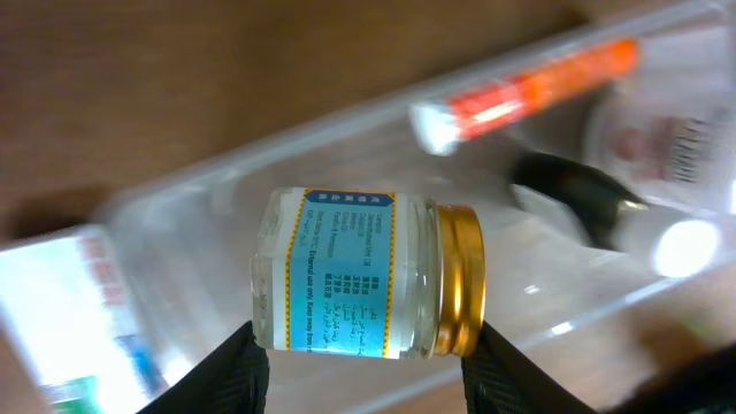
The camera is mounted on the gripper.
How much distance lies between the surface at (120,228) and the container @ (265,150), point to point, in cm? 10.2 cm
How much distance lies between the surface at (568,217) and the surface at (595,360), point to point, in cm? 18.6 cm
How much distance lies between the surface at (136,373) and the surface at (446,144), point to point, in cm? 24.4 cm
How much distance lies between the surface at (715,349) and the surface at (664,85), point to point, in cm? 26.5 cm
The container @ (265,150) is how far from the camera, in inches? 9.1 in
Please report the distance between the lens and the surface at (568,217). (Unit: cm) 22.3 cm
